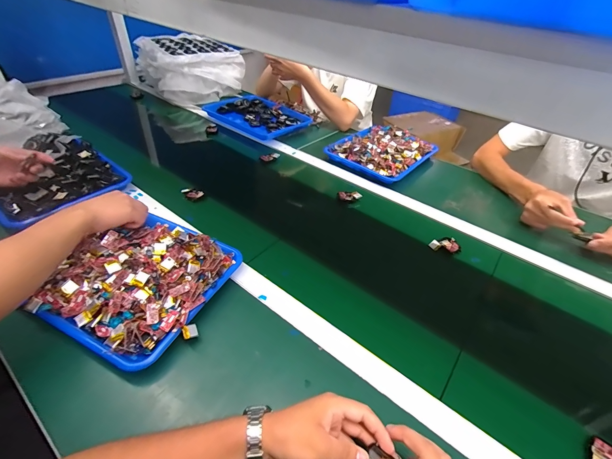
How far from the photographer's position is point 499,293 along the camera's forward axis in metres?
0.93

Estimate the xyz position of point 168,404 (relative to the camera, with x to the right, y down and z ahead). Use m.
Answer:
(-0.173, 0.220, 0.389)

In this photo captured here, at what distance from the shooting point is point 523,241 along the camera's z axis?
726mm

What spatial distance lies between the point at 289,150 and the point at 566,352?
3.200 ft

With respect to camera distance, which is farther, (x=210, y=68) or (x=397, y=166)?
(x=210, y=68)

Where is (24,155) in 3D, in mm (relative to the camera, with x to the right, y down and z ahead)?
(-564, -148, 618)

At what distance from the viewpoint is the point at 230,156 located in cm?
200.4

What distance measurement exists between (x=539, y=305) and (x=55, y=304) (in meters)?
1.14

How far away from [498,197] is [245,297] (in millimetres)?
705

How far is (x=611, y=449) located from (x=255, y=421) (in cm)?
43.6

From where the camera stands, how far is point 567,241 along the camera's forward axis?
0.70 m

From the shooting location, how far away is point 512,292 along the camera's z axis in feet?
3.02

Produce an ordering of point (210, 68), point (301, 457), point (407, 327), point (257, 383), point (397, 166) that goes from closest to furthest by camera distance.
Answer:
point (301, 457) → point (257, 383) → point (407, 327) → point (397, 166) → point (210, 68)

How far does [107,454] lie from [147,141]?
1437 millimetres

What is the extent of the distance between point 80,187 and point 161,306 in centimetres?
40.0

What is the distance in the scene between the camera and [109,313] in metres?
0.45

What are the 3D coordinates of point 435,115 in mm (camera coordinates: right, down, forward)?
(1027, -904, 2453)

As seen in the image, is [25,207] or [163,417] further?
[25,207]

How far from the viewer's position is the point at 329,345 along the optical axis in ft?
1.57

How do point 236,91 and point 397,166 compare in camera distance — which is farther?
point 236,91

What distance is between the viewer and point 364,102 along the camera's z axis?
108.4cm

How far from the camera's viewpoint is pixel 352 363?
1.513 feet

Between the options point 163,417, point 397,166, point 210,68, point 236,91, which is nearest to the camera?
point 163,417
